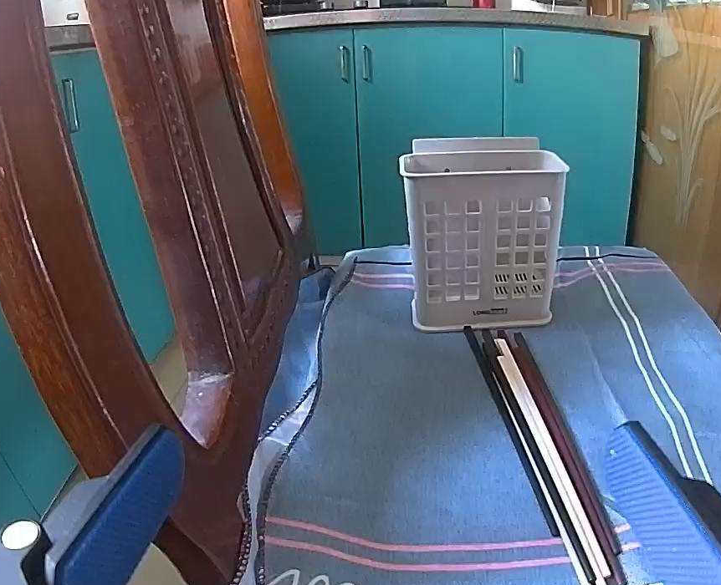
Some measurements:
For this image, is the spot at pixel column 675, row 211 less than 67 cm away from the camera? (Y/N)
N
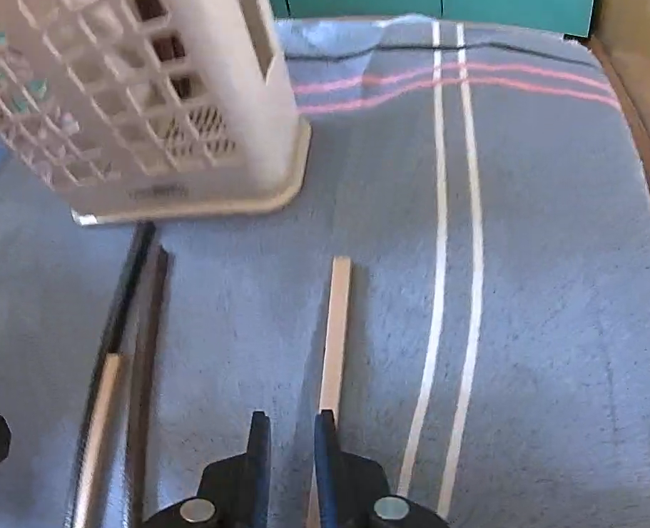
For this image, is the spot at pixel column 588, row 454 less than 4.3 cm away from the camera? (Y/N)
N
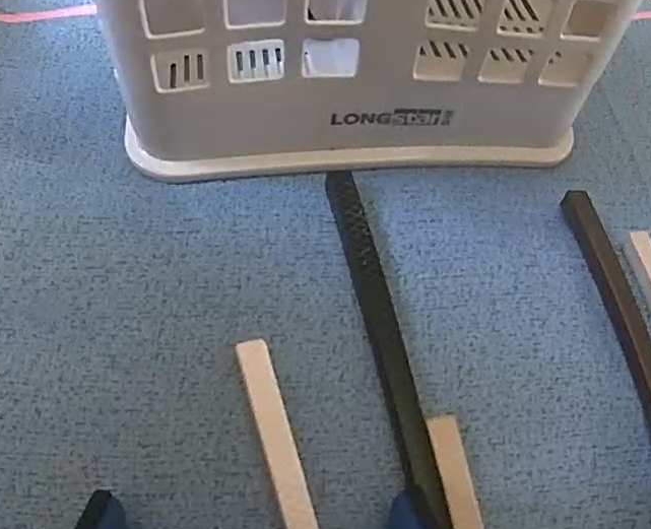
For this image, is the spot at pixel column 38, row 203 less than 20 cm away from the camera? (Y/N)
Y
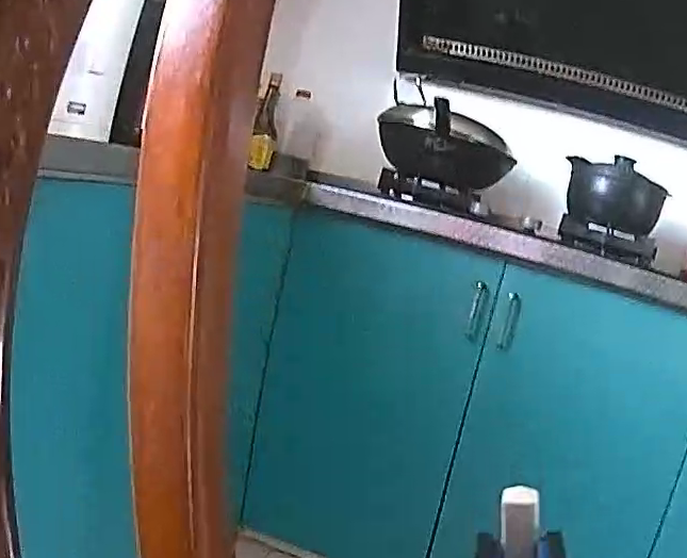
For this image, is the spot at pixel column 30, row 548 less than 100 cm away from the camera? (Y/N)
Y
